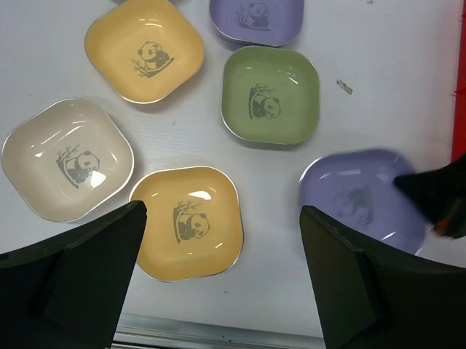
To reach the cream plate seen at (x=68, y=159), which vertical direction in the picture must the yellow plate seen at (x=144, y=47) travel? Down.
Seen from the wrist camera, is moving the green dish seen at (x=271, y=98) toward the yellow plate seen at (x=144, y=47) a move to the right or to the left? Left.
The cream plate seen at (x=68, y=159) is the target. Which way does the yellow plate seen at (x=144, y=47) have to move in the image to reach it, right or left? Left.
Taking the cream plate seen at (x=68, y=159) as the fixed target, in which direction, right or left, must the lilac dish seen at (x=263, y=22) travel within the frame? Left.
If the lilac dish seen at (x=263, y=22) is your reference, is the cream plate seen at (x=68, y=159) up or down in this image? Down.
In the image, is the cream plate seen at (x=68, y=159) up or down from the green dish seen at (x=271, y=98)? Down.
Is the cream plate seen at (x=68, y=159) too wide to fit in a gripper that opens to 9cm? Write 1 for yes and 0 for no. 1
